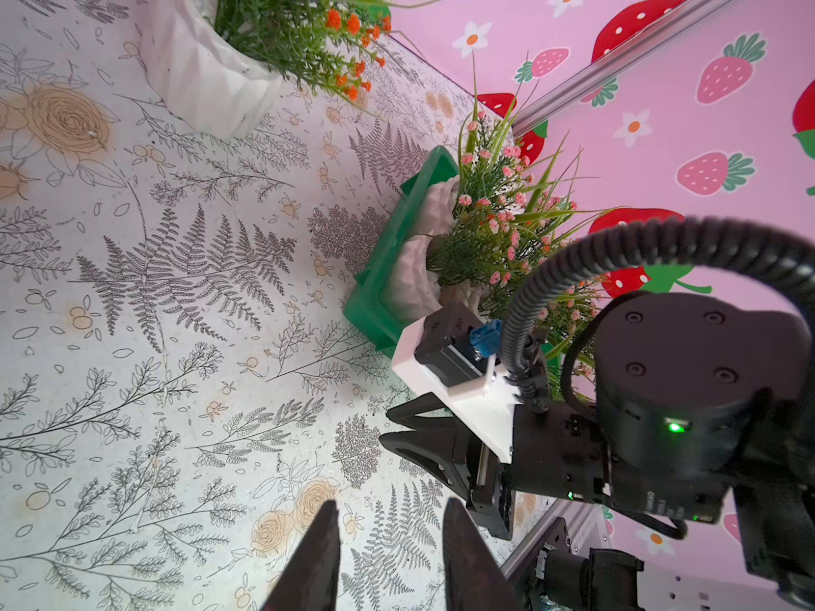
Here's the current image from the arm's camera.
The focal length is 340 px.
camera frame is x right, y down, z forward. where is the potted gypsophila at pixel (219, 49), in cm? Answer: (-11.4, -16.0, 22.0)
